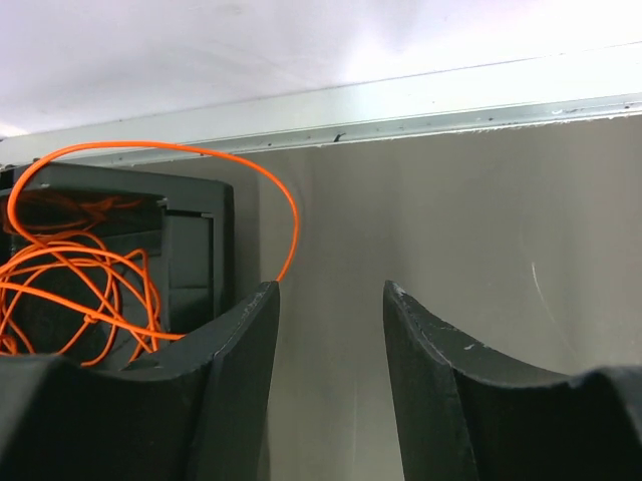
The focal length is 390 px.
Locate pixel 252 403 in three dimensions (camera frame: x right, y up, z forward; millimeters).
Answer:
(-19, -43, 103)

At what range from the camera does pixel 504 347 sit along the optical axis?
148 mm

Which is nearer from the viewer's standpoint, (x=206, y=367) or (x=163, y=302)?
(x=206, y=367)

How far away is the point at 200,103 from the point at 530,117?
0.168 m

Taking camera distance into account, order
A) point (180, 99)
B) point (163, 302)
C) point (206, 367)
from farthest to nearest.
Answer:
point (180, 99)
point (163, 302)
point (206, 367)

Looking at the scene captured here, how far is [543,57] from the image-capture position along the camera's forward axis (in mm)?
157

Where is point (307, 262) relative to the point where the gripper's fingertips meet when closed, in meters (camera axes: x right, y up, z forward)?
(-0.009, 0.010, 0.028)

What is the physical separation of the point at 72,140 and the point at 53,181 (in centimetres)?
15.2

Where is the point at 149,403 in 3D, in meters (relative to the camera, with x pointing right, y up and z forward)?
(-0.022, -0.020, 0.048)

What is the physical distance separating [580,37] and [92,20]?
19.1cm

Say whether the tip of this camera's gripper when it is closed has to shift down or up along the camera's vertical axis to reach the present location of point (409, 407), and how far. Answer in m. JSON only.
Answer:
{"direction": "down", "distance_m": 0.023}

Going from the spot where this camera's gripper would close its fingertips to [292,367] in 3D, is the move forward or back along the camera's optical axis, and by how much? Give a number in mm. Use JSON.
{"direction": "forward", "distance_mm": 25}

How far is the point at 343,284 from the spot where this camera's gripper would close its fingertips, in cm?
2.3

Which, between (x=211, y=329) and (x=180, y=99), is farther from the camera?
(x=180, y=99)

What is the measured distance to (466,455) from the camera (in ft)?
0.208

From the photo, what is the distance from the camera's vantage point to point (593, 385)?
3.4 cm

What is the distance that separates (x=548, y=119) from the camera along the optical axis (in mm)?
156

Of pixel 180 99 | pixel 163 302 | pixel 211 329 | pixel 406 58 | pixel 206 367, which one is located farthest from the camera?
pixel 180 99

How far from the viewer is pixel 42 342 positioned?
0.741 feet

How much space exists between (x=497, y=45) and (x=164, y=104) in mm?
174

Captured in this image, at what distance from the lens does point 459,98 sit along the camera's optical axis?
16.7cm

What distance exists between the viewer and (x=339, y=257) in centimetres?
17.3

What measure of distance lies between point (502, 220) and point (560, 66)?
0.216 feet

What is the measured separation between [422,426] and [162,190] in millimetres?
121

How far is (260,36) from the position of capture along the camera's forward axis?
0.527 feet

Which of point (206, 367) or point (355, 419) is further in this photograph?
point (355, 419)

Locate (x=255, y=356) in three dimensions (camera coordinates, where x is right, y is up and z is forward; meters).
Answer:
(-0.019, -0.031, 0.107)
